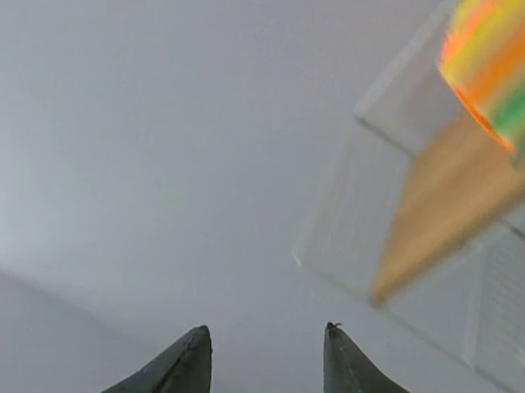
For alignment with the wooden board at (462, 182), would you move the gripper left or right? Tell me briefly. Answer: Right, I think.
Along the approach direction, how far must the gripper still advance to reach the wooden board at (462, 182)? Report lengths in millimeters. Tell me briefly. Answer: 196 millimeters more.
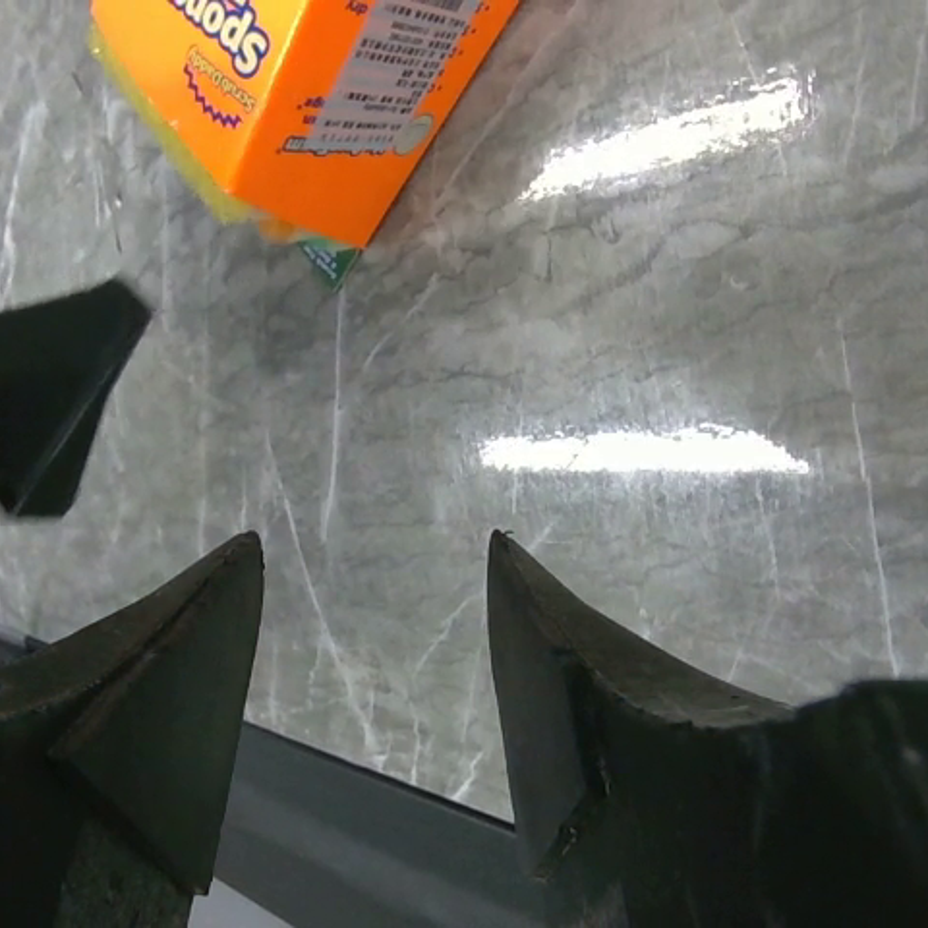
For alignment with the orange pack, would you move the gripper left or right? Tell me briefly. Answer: Left, I think.
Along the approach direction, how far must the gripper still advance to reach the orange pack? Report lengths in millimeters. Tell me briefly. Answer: 86 millimeters more.
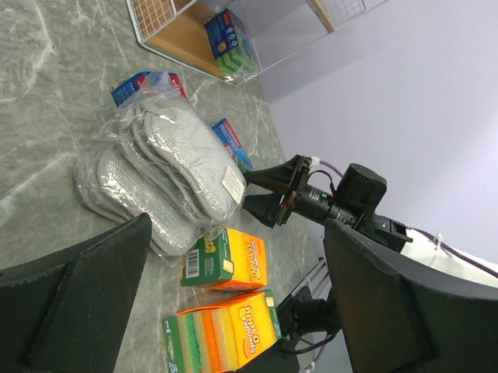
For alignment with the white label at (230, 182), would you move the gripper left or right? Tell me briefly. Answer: Left, I think.
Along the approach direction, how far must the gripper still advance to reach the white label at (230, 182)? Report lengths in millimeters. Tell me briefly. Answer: 154 millimeters more.
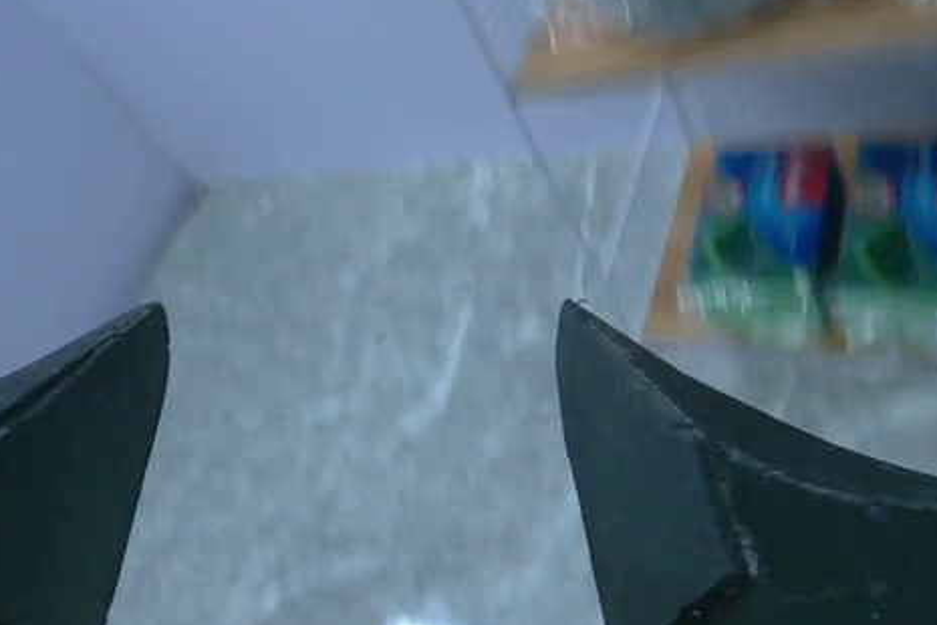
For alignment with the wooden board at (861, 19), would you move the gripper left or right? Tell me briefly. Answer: Right, I think.
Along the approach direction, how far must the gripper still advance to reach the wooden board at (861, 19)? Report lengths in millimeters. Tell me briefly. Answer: 182 millimeters more.
